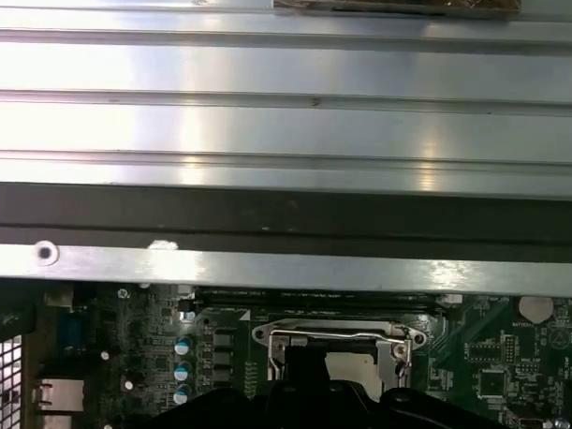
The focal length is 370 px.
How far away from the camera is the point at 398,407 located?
0.339 feet

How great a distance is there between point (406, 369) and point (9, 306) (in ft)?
0.66

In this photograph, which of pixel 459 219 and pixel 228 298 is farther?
pixel 228 298

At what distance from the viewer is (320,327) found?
21.6 cm

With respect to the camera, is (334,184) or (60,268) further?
(334,184)

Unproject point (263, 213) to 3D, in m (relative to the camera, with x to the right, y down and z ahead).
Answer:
(-0.004, 0.000, 0.069)

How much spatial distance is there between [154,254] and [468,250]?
6.0 cm

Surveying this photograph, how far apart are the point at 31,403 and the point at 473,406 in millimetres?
245

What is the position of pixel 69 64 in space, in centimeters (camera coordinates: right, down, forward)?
(-14.4, -10.0, 24.4)

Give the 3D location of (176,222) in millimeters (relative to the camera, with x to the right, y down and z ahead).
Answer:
(-21, 2, 70)

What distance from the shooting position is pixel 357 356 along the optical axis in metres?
0.21

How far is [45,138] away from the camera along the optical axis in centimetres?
24.4

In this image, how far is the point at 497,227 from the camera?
7.0 centimetres

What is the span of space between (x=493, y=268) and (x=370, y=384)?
0.539 feet

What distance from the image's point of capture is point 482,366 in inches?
8.61

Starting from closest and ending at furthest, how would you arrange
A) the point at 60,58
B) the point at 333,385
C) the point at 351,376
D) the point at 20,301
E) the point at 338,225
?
the point at 338,225 < the point at 333,385 < the point at 20,301 < the point at 351,376 < the point at 60,58

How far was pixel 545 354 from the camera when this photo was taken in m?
0.22

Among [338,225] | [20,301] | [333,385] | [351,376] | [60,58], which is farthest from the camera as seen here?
[60,58]

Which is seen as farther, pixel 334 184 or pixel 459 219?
pixel 334 184

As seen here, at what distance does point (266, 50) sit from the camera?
246 millimetres

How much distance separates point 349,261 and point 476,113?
223 millimetres

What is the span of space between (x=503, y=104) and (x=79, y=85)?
0.28 metres

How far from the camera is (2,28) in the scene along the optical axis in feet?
0.80
